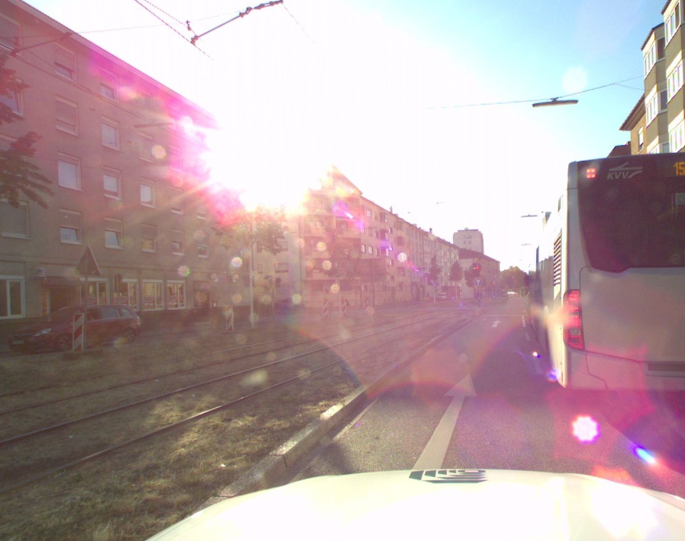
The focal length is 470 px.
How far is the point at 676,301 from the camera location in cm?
440

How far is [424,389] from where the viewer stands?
7.26 metres

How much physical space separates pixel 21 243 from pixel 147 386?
60.8 ft

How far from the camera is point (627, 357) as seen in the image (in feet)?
14.5

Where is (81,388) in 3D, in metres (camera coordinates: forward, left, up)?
(9.38, 4.45, -2.10)

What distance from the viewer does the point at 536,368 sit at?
340 inches

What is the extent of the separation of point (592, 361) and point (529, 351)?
22.9ft

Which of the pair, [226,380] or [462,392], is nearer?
[462,392]

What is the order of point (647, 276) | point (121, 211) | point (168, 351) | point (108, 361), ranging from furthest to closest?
point (121, 211) > point (168, 351) > point (108, 361) > point (647, 276)

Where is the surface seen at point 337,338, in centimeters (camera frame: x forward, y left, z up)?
(1754, 2, -250)

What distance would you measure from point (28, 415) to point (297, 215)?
186 ft

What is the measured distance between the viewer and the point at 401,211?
22794 mm

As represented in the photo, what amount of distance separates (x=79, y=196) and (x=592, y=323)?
27515 mm

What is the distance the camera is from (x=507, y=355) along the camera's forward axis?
10.6 m

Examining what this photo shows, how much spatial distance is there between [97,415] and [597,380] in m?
6.40

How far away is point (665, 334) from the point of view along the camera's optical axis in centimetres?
445

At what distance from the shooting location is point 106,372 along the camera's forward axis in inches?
446

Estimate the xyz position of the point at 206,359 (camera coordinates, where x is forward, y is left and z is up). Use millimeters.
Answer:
(12879, 3292, -2265)

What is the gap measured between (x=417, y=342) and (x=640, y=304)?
8.75 meters

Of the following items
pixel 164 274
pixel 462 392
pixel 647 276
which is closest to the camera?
pixel 647 276

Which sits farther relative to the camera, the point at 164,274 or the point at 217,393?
the point at 164,274

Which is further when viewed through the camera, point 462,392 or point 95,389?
point 95,389

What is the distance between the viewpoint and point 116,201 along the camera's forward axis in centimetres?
2916
